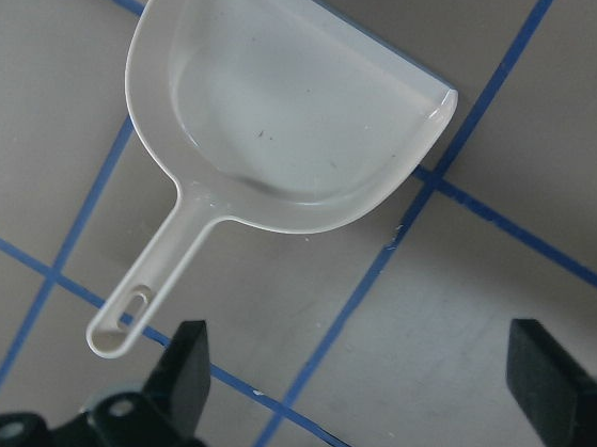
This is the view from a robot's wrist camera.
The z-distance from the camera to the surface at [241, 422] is 0.444 m.
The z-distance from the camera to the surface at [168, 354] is 0.131 m.
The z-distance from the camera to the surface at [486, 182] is 0.385 m.
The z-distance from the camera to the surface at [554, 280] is 0.393 m.
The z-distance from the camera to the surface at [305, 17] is 0.369 m.
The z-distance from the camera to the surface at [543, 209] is 0.384 m.
